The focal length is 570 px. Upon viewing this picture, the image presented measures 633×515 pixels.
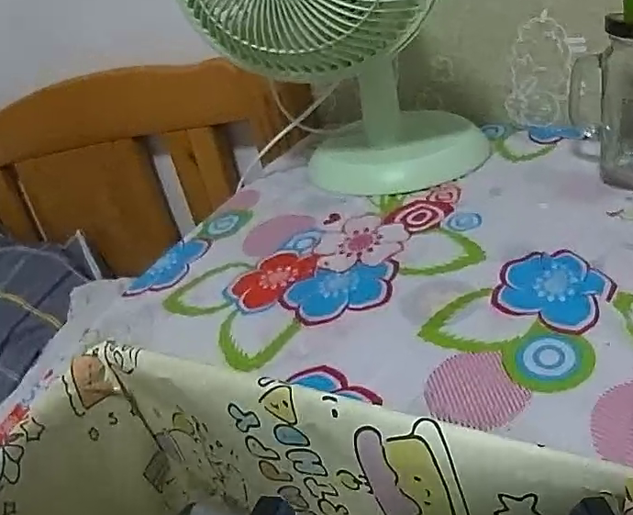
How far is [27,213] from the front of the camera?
3.643ft

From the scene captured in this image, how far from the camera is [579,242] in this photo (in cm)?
36.1

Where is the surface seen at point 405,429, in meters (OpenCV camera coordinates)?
(0.022, 0.043, 0.136)

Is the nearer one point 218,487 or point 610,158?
point 218,487

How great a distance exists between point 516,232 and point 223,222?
10.15 inches

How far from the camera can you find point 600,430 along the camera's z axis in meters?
0.23

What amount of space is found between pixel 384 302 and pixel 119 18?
64.3 centimetres

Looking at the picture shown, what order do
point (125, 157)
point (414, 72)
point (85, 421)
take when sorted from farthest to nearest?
point (125, 157) > point (414, 72) > point (85, 421)

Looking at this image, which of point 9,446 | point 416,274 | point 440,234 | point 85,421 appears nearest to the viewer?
point 9,446

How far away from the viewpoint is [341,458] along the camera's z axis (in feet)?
0.50

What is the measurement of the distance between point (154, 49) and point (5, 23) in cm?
39.0

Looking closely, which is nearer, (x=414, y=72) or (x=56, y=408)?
(x=56, y=408)

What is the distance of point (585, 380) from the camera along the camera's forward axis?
0.840 ft

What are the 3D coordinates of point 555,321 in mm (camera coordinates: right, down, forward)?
(135, 34, 299)

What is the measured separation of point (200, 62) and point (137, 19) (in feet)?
0.47

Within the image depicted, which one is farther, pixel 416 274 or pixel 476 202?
pixel 476 202

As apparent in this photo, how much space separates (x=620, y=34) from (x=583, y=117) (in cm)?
18.2

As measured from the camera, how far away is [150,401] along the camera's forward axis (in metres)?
0.20

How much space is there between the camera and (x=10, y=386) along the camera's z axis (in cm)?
76.2

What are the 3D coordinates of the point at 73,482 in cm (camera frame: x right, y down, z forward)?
(-9.5, 7.8, 18.8)

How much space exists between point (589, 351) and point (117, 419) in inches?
9.21

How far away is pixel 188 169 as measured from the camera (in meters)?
0.81

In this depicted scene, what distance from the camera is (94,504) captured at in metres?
0.19
